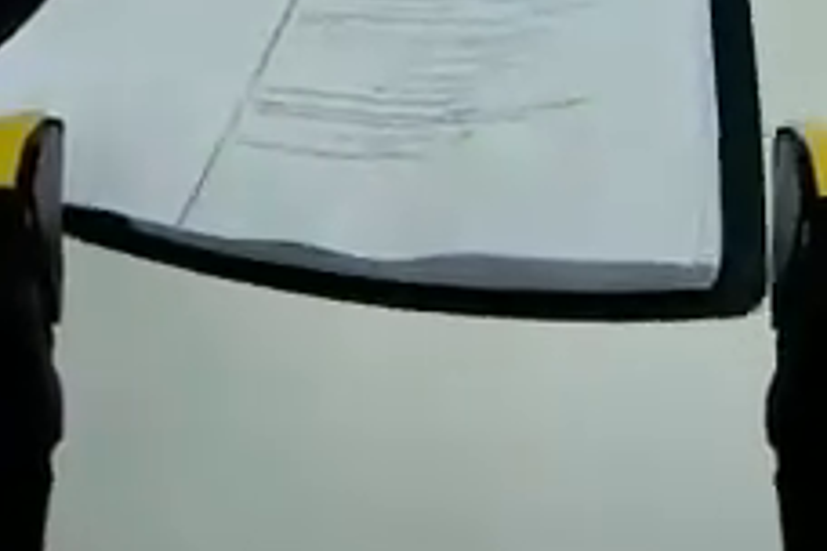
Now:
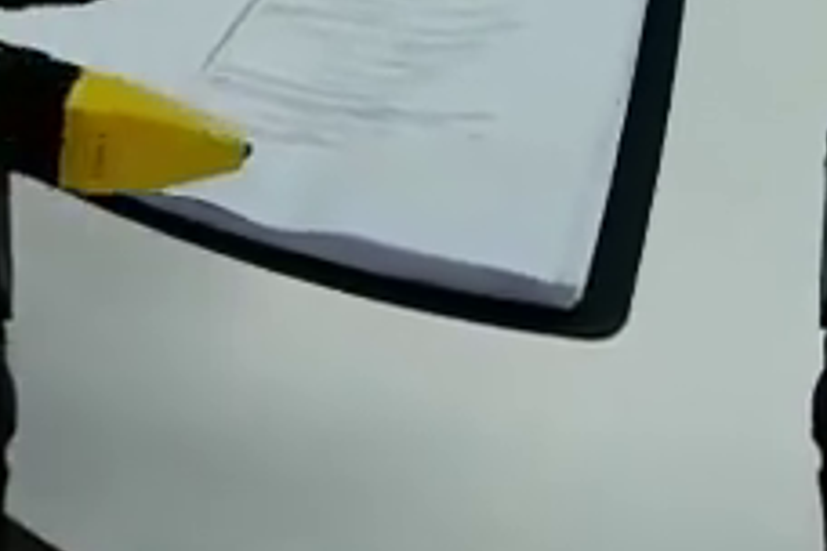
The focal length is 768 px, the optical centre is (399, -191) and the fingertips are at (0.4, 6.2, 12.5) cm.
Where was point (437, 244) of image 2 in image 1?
[552, 246]
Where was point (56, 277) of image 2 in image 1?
[110, 334]
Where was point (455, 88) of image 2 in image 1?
[529, 77]
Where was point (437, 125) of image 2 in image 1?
[519, 118]
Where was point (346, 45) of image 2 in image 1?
[400, 47]
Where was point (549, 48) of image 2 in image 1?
[618, 22]
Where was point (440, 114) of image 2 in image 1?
[520, 106]
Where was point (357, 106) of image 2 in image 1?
[428, 111]
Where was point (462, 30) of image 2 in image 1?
[521, 15]
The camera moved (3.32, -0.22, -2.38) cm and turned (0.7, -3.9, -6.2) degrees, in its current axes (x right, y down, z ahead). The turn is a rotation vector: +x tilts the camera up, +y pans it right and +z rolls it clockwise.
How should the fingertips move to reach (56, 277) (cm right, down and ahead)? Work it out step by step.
In image 1: (110, 334)
Lens distortion: too large to triangulate
Estimated depth ≈ 23.5 cm
Right of the camera ≈ -13.3 cm
Down from the camera ≈ 18.1 cm
From the fingertips = (right, down, depth) − fingertips = (-13.3, 18.1, 23.5) − (0.4, 6.2, 12.5) = (-13.7, 11.9, 11.0) cm
Between the fingers? no
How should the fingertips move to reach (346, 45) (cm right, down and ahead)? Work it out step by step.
In image 1: (400, 47)
Lens distortion: small
Corrected for the turn = (400, 47) rotated by (-0.7, 3.9, 6.2) degrees = (426, 59)
Parallax in x = 426 − 346 = 80 px
Pixels from centre = 426 − 399 = 27 px
Depth = (focal length × move right − pixels from centre × move ahead) ÷ parallax = (768 × 3.32 − 27 × (-2.38)) ÷ 80 = (2549.76 − (-64.26)) ÷ 80 = 2614.02 ÷ 80 = 32.7 cm
Right of the camera ≈ -2.3 cm
Down from the camera ≈ 10.4 cm
From the fingertips = (right, down, depth) − fingertips = (-2.3, 10.4, 32.7) − (0.4, 6.2, 12.5) = (-2.7, 4.2, 20.2) cm
Between the fingers? no
